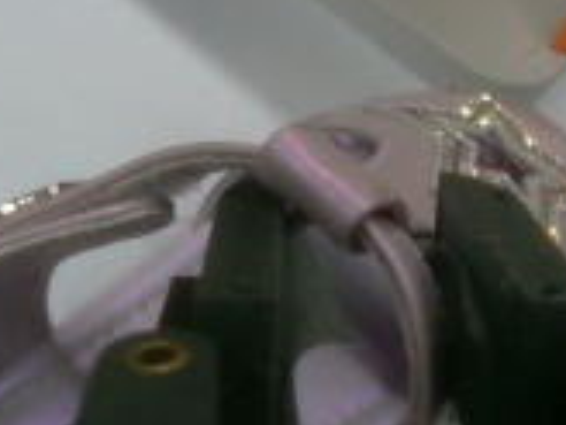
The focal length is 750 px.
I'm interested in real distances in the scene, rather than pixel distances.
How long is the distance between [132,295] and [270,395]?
0.091m

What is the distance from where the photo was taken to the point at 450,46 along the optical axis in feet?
0.709

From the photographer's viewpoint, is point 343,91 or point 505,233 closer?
point 505,233

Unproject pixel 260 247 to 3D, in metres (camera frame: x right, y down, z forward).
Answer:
(-0.003, 0.004, 0.087)

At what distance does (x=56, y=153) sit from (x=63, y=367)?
0.057 metres

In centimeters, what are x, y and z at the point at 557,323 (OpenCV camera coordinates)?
(2.7, 1.1, 7.3)

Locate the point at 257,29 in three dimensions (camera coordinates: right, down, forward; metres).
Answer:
(-0.007, -0.053, 0.214)

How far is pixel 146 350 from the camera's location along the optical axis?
0.232 feet

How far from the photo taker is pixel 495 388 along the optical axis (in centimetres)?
7.7

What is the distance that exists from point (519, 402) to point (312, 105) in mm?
138

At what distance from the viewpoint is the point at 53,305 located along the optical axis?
152 mm

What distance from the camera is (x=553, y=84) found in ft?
0.763

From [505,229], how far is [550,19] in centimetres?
17.4

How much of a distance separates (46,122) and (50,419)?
7.7 cm

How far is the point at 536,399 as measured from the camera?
0.074 metres

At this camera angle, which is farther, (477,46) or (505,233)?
(477,46)

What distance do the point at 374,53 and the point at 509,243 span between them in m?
0.145

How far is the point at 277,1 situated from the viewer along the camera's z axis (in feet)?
0.728

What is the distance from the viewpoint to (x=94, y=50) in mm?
195

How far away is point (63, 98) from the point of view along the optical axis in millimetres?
185
